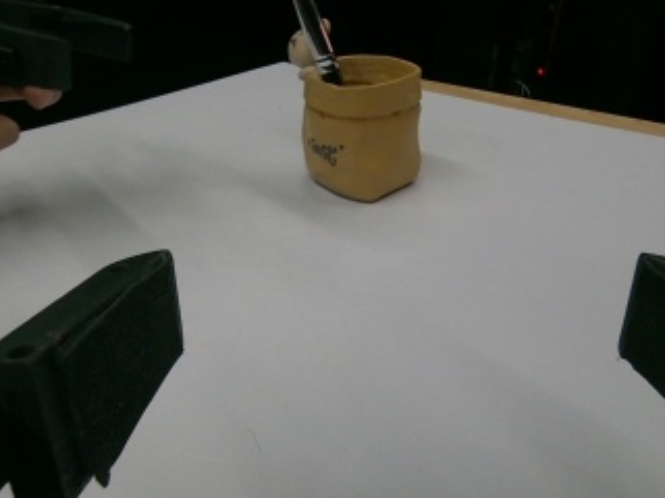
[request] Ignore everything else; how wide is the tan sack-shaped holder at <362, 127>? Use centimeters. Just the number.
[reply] 7.6
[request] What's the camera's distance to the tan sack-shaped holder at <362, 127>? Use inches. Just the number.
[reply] 10.7
